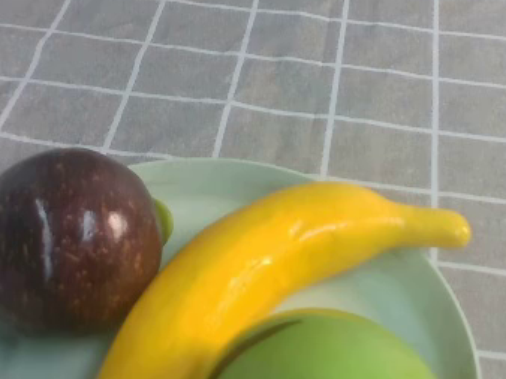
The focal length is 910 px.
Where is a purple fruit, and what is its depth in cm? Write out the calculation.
Location: (65, 231)
Edge pixels: (62, 150), (68, 332)
Span in pixels = sqrt((68 - 62)**2 + (332 - 150)**2) = 182 px
Physical span ~ 6.4 cm
Depth = focal length * physical span / span in pixels = 910 * 6.4 / 182 = 32.0 cm
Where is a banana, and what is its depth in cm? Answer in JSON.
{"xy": [304, 234], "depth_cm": 33.4}
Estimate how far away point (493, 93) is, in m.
0.46
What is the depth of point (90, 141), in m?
0.42
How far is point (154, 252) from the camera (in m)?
0.33
